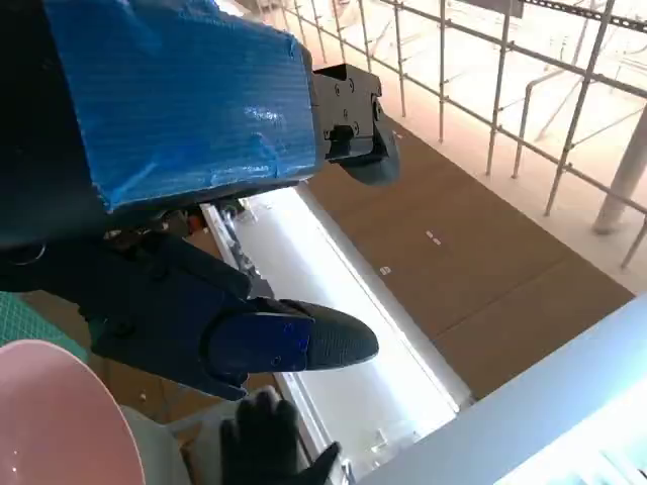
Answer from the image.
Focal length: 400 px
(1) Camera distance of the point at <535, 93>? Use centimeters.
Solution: Depth: 259.2 cm.
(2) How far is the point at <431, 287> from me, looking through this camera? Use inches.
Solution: It's roughly 77.5 in from the lens.
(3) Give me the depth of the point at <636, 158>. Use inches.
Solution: Somewhere near 78.3 in.
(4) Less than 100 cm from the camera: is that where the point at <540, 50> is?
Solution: No.
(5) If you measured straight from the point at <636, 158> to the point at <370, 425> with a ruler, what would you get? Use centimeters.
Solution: 187.2 cm
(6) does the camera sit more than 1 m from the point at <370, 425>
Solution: Yes.
